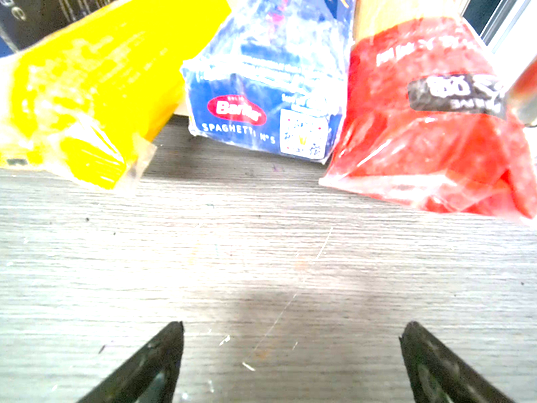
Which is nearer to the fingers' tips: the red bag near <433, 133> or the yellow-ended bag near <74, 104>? That's the red bag.
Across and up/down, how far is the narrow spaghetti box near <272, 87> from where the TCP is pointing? About 0.007 metres left and 0.086 metres up.
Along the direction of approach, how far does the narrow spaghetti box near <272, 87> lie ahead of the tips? 0.034 metres forward.
